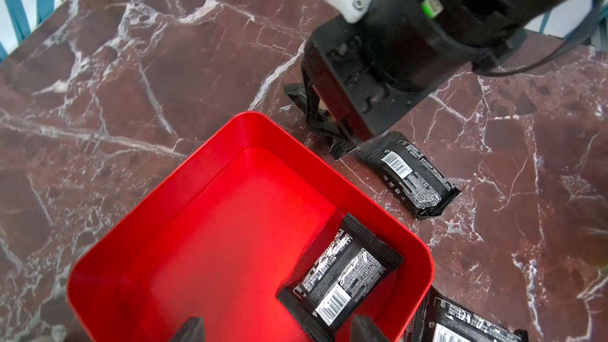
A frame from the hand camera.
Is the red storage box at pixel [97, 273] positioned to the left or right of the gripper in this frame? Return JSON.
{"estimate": "left"}
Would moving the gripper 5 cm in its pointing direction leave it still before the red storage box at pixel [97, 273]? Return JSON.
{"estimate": true}
